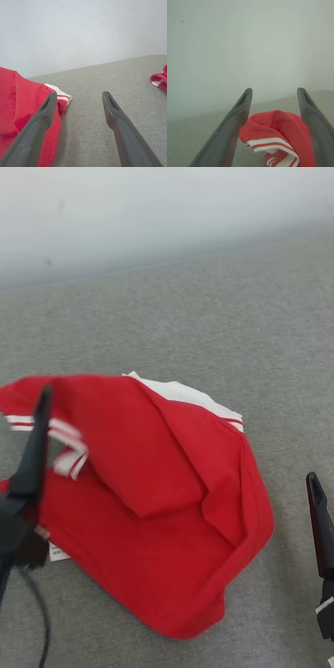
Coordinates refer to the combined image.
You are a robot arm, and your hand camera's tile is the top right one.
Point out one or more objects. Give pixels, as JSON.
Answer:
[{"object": "jersey", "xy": [278, 125]}]

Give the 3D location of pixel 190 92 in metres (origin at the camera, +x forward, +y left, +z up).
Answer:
(0.472, 0.224, -0.034)

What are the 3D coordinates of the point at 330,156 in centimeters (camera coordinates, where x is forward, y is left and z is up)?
(4.7, -3.9, -3.7)

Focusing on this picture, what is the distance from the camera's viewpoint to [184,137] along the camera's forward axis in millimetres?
263

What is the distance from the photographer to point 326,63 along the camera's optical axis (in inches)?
25.55

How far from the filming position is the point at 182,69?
0.438 meters

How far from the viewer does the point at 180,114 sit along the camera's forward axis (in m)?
0.487

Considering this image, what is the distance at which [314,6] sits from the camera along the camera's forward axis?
49.4 centimetres

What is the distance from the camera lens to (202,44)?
0.429m

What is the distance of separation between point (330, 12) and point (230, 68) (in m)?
0.597

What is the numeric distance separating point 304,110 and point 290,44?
0.523 m

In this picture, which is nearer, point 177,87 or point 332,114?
point 332,114

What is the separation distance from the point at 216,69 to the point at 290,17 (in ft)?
1.286

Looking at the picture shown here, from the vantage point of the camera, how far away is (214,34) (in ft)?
1.405

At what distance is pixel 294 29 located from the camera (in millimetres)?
509

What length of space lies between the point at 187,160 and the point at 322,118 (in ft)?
0.802

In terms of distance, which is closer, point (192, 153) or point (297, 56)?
point (192, 153)

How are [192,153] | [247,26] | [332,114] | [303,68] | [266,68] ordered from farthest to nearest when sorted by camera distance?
[303,68], [266,68], [247,26], [332,114], [192,153]
